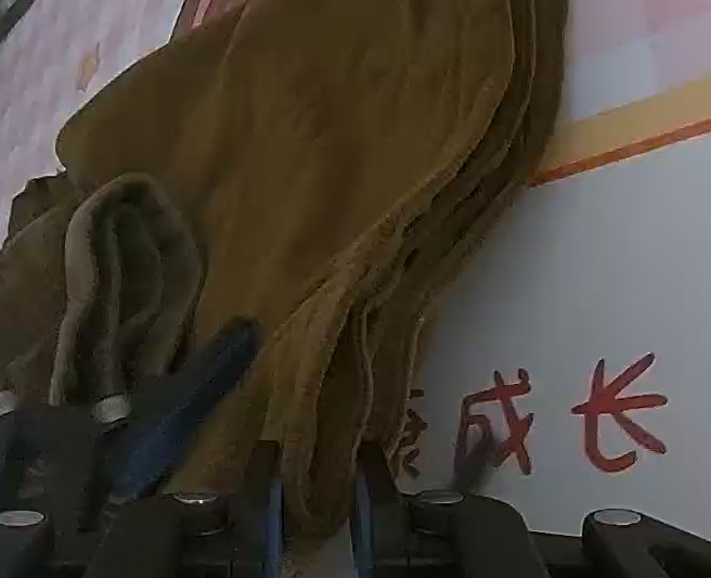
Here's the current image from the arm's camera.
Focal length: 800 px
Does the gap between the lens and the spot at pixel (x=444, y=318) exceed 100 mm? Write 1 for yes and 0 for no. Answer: 1
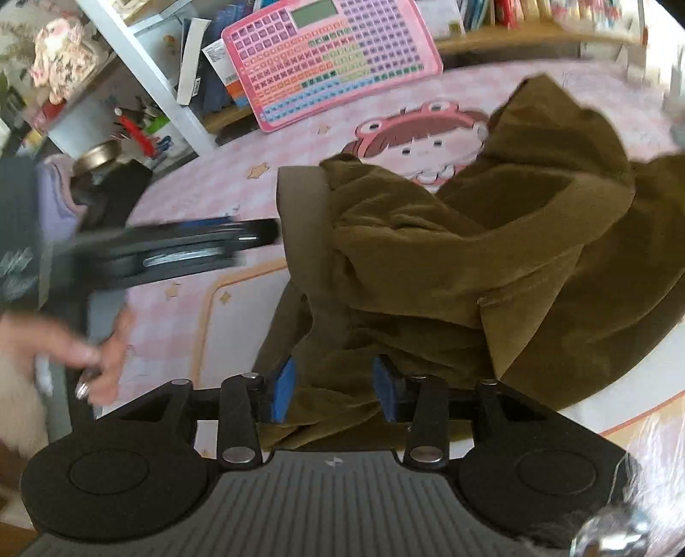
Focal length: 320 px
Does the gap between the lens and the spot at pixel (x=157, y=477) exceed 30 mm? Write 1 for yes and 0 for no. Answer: 1
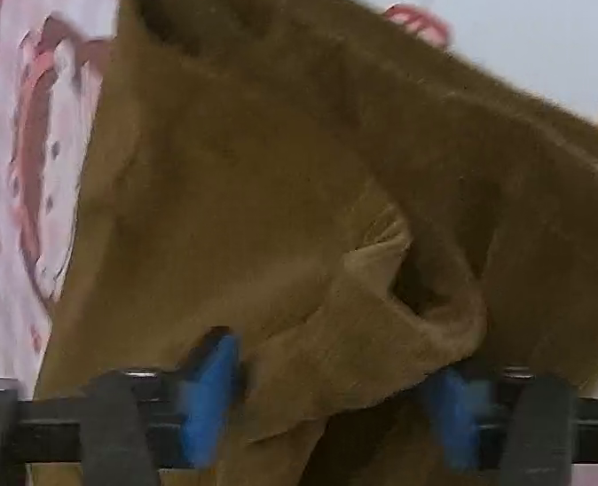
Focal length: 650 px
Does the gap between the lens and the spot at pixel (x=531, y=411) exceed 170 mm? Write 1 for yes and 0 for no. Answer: 0
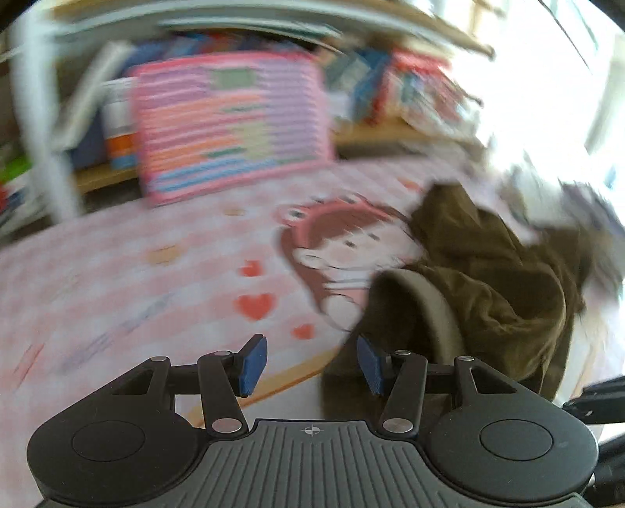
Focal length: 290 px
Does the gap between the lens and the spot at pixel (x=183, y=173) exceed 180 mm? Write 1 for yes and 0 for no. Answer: 1
